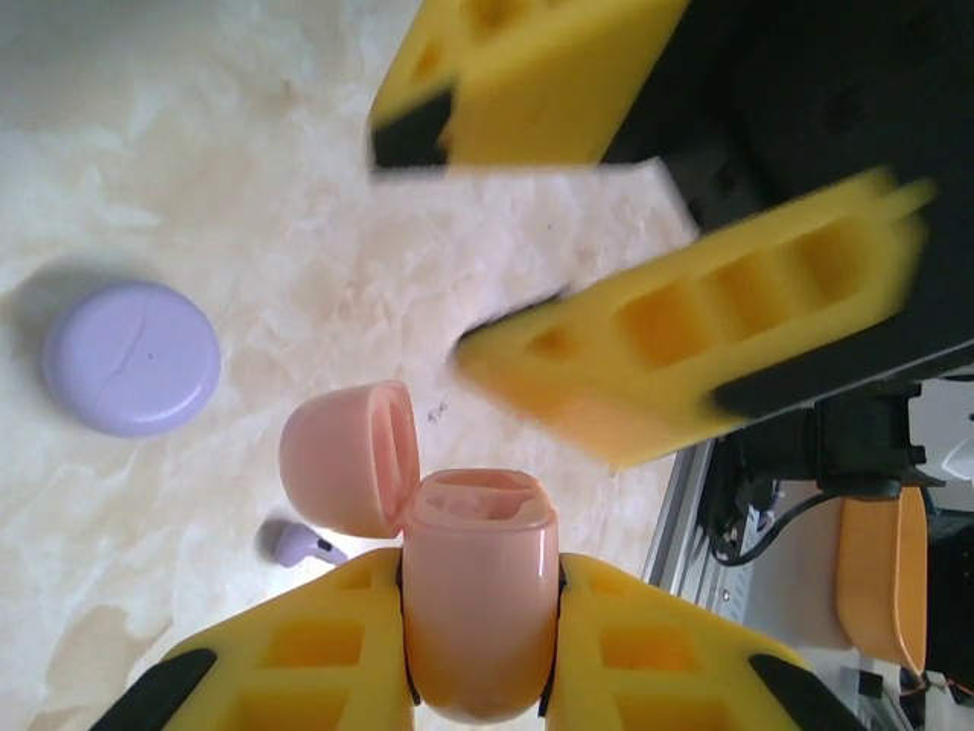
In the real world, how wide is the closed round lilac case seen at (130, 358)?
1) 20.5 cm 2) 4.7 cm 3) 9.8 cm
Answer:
2
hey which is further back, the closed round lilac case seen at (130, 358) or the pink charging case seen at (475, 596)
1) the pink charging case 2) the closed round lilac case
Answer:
2
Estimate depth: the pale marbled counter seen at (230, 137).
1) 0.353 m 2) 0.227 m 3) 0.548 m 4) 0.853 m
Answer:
2
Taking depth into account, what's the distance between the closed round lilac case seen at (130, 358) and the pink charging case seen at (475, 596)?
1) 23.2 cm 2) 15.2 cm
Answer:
2
